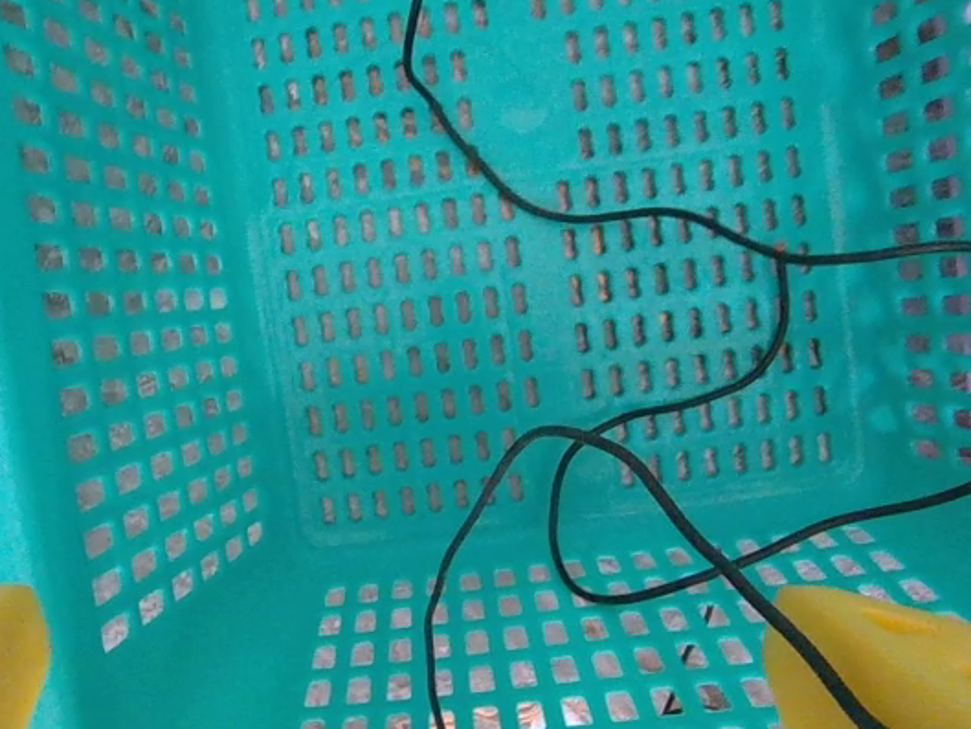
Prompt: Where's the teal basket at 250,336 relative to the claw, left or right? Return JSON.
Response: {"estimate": "left"}

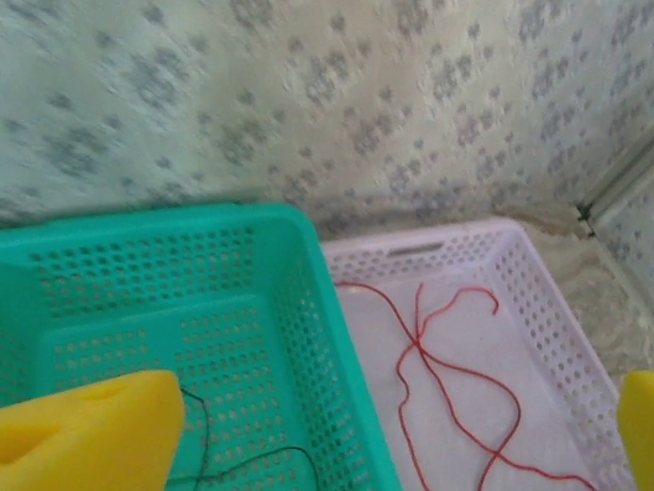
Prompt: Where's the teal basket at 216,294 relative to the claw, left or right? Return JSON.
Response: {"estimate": "left"}

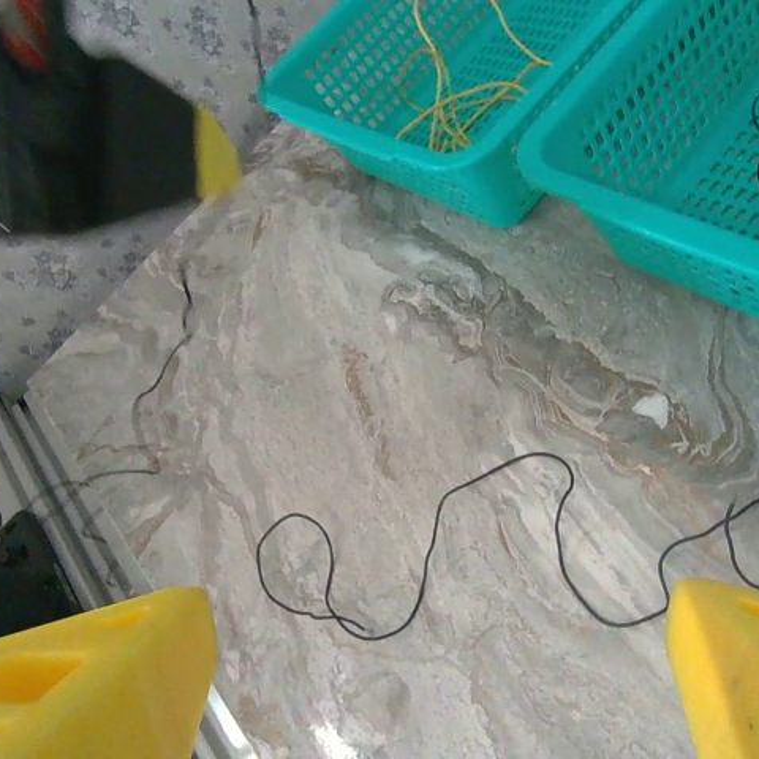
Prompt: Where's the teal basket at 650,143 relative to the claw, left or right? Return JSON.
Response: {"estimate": "right"}

